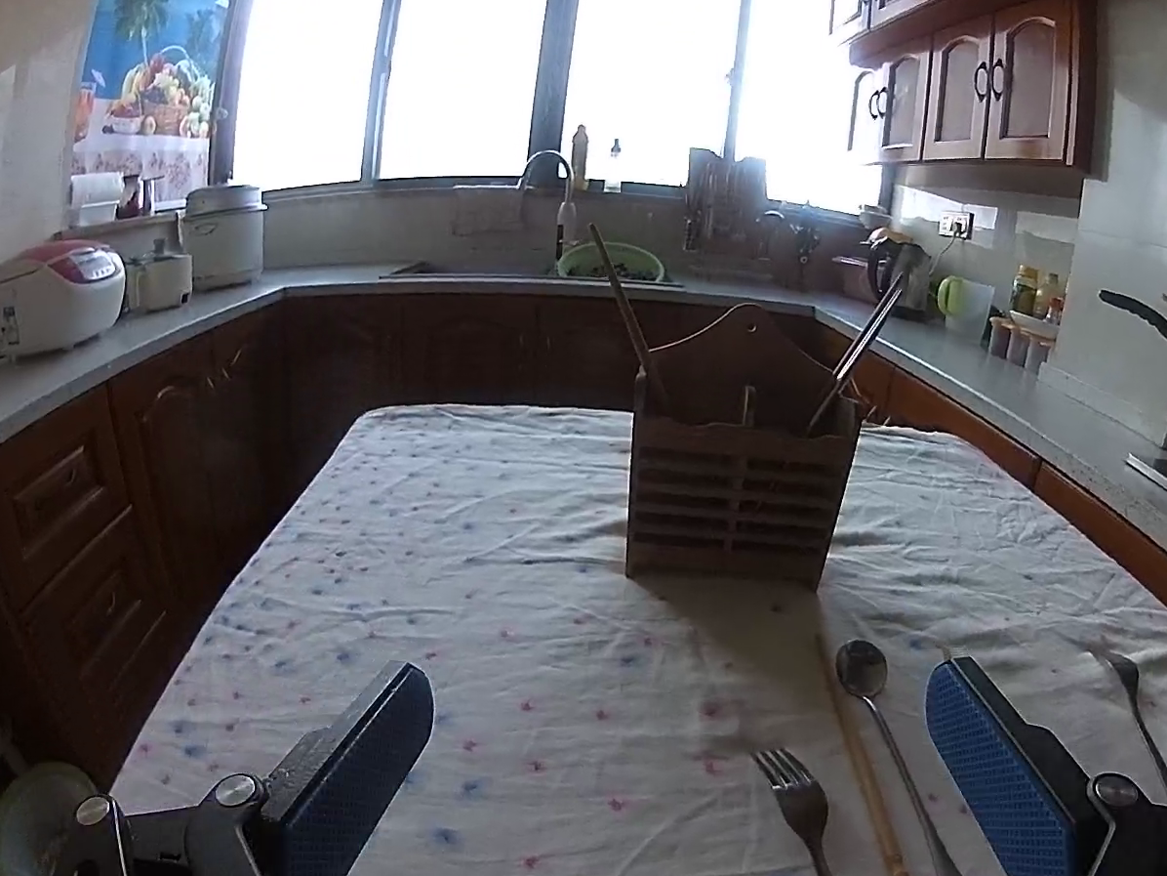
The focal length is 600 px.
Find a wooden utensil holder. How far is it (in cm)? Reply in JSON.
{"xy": [727, 499], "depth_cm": 39.6}
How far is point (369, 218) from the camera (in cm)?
172.6
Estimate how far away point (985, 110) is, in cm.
107.1
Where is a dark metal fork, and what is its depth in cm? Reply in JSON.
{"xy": [797, 790], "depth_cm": 24.9}
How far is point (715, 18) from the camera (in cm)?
172.7
